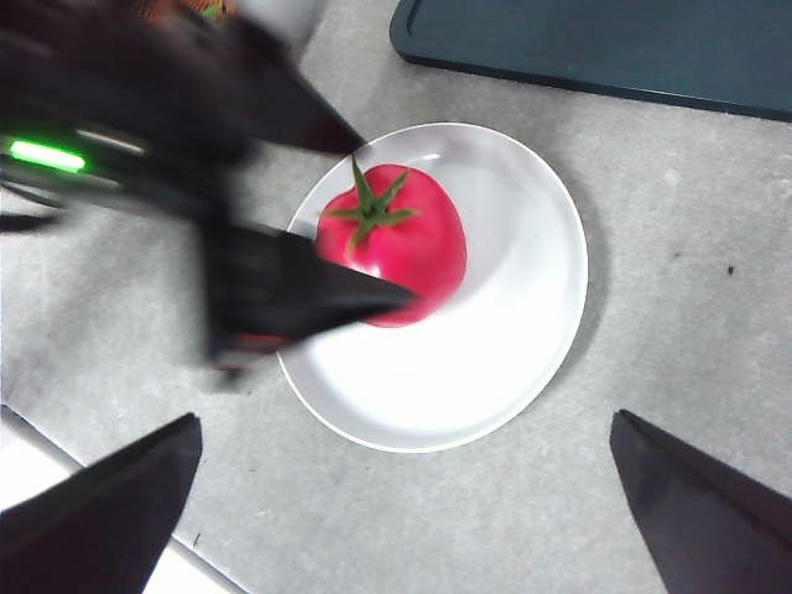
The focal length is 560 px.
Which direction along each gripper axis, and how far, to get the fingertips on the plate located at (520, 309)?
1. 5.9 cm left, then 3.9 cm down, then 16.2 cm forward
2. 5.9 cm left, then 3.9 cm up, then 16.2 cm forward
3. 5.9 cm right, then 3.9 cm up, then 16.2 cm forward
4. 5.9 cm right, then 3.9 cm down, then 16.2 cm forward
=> 4. 5.9 cm right, then 3.9 cm down, then 16.2 cm forward
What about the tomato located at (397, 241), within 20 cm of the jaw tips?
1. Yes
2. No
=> 1. Yes
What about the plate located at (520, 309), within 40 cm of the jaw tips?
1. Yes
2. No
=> 1. Yes
